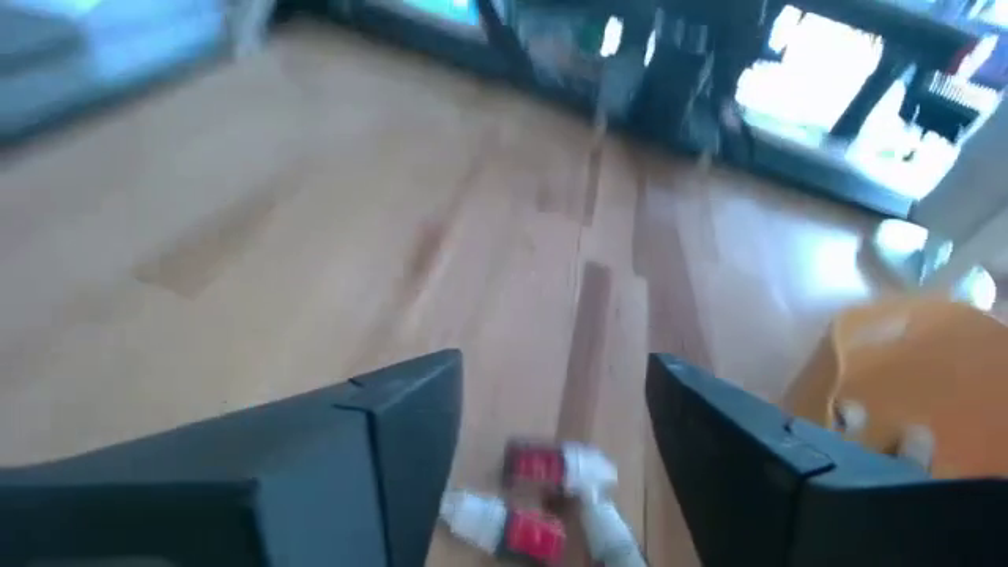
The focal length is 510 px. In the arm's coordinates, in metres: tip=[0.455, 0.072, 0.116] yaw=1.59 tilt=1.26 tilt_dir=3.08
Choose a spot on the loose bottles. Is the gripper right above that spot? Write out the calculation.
Loose bottles: pixel (544, 471)
Going straight down, the gripper lands: below the picture
Error right in the picture ≈ 0.028 m
Error up in the picture ≈ 0.041 m
Picture right, in the arm's axes = (cos(yaw), sin(yaw)) = (cos(1.59), sin(1.59)) = (-0.019, 1.000)
Picture up, in the arm's axes = (-sin(yaw), cos(yaw)) = (-1.000, -0.019)
Move = error right × picture right + error up × picture up = 0.028 × (-0.019, 1.000) + 0.041 × (-1.000, -0.019) = (-0.042, 0.027) m
Goal = tip + move = (0.455, 0.072) + (-0.042, 0.027) = (0.413, 0.099) m
Length of the move = √((-0.042)² + 0.027²) = 0.050 m
Lined up (within 0.02 m)? 0.050 ≥ 0.02, so no
